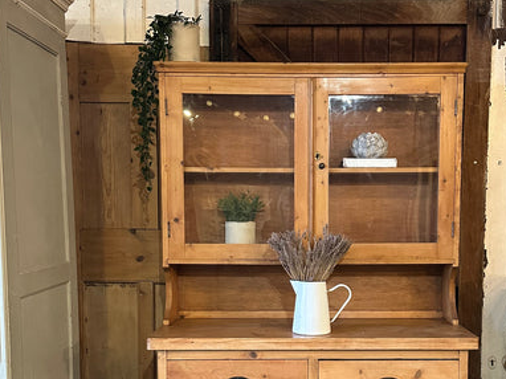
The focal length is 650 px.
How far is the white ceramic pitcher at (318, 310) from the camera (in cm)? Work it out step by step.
Edges: (294, 300), (351, 300)
Actual size ≈ 18.9 cm
Size in the image = 351 - 294 = 57 px
Distance = focal length × actual size / size in the image = 650 × 18.9 / 57 = 215.5 cm
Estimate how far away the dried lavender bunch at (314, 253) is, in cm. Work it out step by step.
Edges: (268, 241), (350, 245)
Actual size ≈ 27.5 cm
Size in the image = √((350 - 268)² + (245 - 241)²) = 82 px
Distance = focal length × actual size / size in the image = 650 × 27.5 / 82 = 218.0 cm
